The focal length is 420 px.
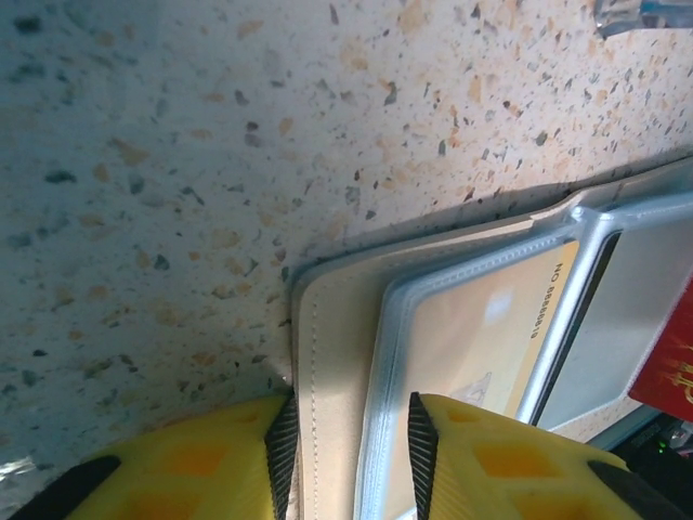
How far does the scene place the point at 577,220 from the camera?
0.357ft

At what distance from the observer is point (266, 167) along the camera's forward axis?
2.49 inches

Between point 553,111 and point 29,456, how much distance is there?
0.118 metres

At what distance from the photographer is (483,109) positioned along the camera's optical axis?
8.2 cm

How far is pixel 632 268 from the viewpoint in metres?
0.130

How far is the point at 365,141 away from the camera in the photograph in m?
0.070

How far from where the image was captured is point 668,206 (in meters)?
0.123

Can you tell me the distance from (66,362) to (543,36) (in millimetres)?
100

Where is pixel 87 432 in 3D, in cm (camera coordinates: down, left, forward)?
(2.8, 4.2, 6.8)

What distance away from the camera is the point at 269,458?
2.68 inches

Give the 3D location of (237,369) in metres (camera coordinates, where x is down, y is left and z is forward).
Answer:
(0.021, 0.020, 0.079)

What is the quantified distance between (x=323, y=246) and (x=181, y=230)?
2.5 cm

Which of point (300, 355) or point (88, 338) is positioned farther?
point (300, 355)

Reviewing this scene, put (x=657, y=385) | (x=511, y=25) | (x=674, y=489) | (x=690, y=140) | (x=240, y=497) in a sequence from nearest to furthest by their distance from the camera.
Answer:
(x=240, y=497), (x=511, y=25), (x=690, y=140), (x=657, y=385), (x=674, y=489)

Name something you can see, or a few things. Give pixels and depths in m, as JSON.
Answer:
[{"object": "table", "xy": [162, 163], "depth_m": 0.055}, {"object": "card holder", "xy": [336, 315], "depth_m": 0.082}]

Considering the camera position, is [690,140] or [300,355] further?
[690,140]

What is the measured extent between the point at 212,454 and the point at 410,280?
4.6 cm

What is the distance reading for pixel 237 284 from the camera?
2.77 inches
